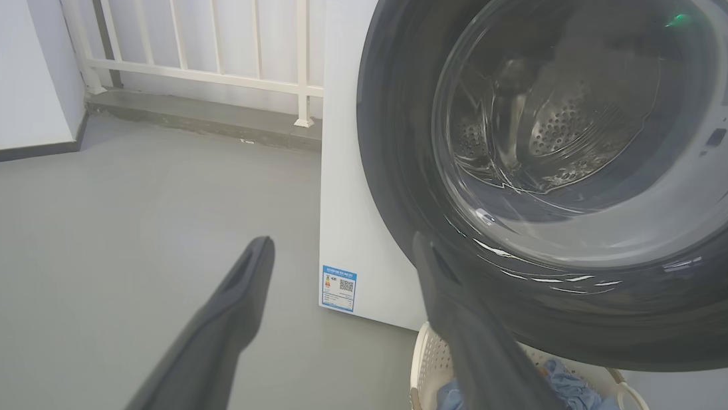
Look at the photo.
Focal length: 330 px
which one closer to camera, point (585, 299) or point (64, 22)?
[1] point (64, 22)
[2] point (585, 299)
2
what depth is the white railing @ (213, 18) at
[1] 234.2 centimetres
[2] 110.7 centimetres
2
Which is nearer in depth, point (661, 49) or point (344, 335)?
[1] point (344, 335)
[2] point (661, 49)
2
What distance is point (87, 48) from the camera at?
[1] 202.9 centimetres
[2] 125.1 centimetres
2
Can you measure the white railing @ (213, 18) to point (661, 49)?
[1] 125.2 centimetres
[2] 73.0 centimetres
1
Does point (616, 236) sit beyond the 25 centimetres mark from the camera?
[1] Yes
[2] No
1
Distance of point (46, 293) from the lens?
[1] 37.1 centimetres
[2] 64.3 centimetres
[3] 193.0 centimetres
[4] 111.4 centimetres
2
